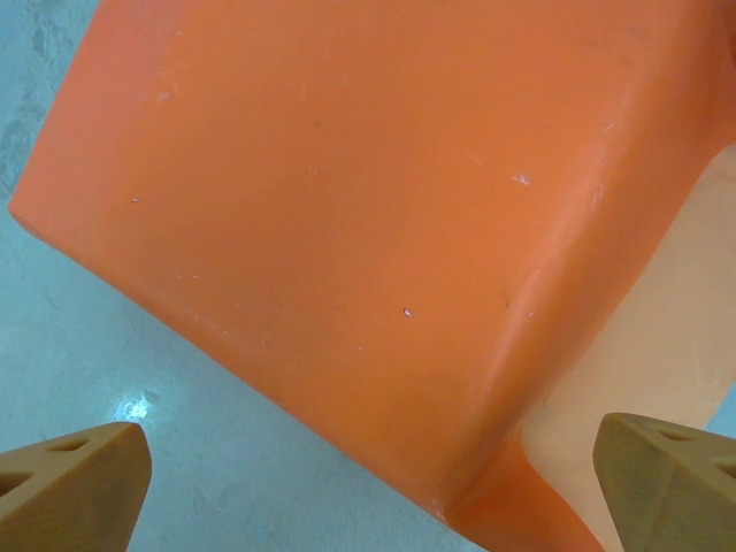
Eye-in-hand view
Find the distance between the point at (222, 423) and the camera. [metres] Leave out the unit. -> 0.217
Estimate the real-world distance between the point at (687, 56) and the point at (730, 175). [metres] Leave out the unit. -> 0.079
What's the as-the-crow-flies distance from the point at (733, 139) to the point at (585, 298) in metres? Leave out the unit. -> 0.102
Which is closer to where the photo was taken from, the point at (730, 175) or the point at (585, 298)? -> point at (585, 298)
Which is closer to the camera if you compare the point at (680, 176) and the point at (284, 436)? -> point at (680, 176)
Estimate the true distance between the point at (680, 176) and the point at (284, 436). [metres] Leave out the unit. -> 0.186
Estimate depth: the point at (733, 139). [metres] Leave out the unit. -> 0.166
